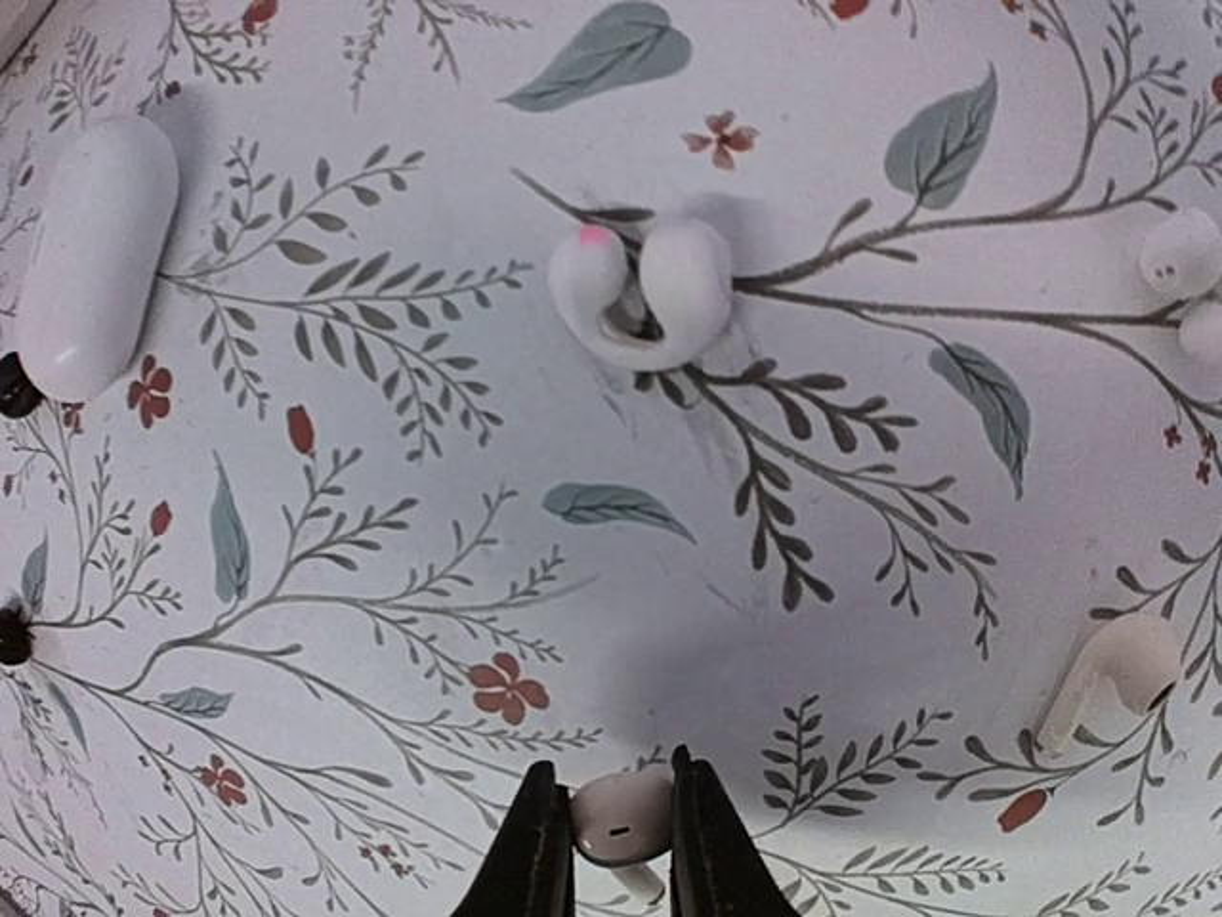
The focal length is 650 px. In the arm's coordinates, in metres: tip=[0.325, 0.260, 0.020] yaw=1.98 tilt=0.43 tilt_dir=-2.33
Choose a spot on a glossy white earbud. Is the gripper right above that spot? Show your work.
Glossy white earbud: at (621, 810)
Going straight down, the gripper lands at: (635, 747)
Error right in the image ≈ 0.002 m
Error up in the image ≈ 0.006 m (as if seen from straight overhead; perspective puts the point's pixel below the landing spot)
Image right, in the arm's axes = (cos(yaw), sin(yaw)) = (cos(1.98), sin(1.98)) = (-0.398, 0.917)
Image up, in the arm's axes = (-sin(yaw), cos(yaw)) = (-0.917, -0.398)
Move = error right · image right + error up · image up = 0.002 · (-0.398, 0.917) + 0.006 · (-0.917, -0.398) = (-0.006, -0.001) m
Target = tip + move = (0.325, 0.260) + (-0.006, -0.001) = (0.319, 0.259) m
Distance to move = √((-0.006)² + (-0.001)²) = 0.006 m
Lined up (within 0.02 m)? 0.006 < 0.02, so yes
